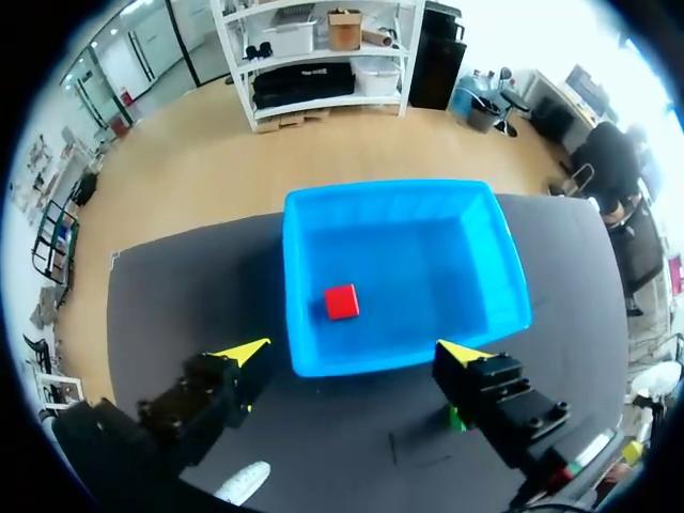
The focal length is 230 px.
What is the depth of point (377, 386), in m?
0.21
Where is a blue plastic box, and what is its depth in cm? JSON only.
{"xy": [423, 248], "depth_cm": 26.4}
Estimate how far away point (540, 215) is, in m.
0.29
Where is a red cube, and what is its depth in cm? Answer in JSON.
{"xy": [340, 298], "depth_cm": 21.0}
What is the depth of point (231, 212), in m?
1.13
